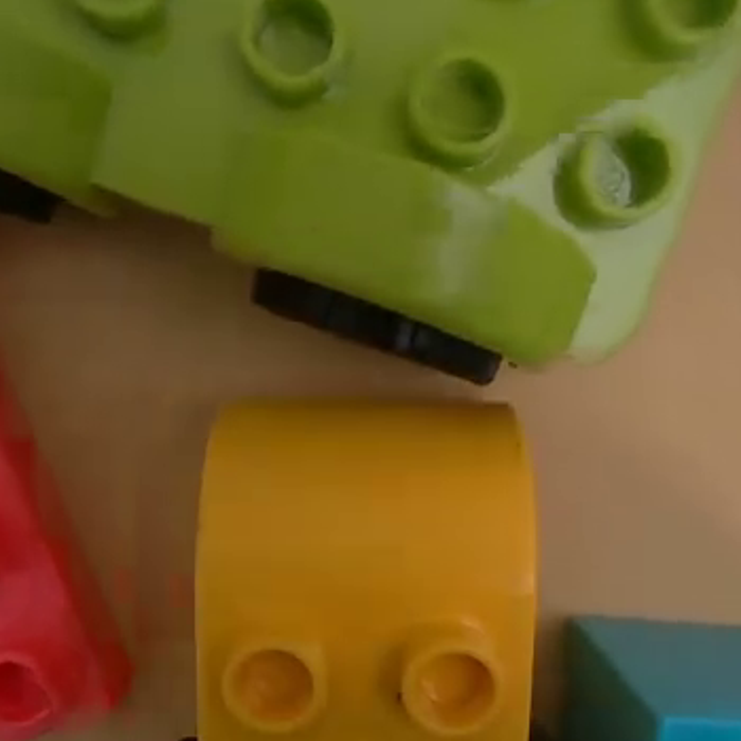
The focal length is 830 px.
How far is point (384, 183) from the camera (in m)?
0.067
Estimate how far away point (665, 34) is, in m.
0.069
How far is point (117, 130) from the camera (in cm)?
7.3
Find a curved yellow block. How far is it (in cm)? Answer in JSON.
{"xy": [365, 517], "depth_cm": 7.7}
